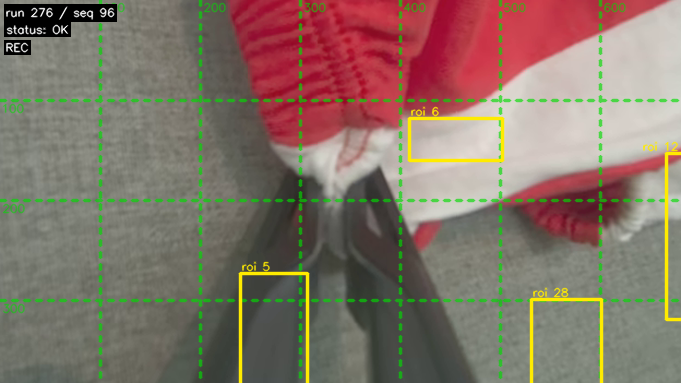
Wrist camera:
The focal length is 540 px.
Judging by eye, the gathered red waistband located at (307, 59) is 87mm from the camera.
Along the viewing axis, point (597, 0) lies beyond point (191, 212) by 22mm.
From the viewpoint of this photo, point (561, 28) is 116mm away.
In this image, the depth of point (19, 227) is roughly 80mm.
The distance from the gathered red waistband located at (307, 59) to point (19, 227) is 52mm.
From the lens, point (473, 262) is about 124mm away.
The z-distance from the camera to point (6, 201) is 79mm.
